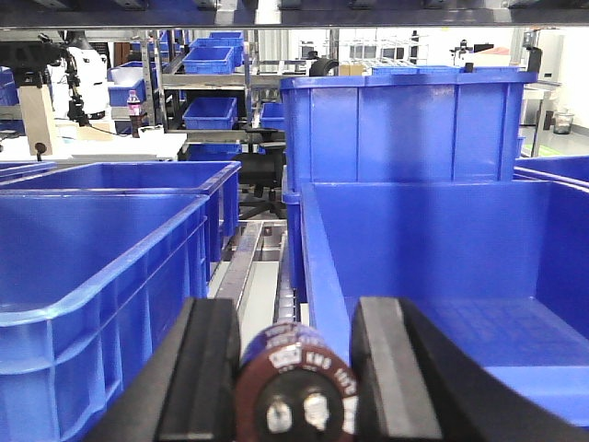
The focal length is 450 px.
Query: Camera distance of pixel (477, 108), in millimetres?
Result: ~622 millimetres.
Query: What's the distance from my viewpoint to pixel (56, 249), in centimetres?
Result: ~63.2 centimetres.
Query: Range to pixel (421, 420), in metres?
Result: ~0.076 metres.
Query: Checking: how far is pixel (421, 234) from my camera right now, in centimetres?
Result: ~61.4 centimetres.
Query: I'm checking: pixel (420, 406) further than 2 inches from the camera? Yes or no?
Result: Yes.
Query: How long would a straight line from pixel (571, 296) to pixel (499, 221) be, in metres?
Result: ~0.123 metres.
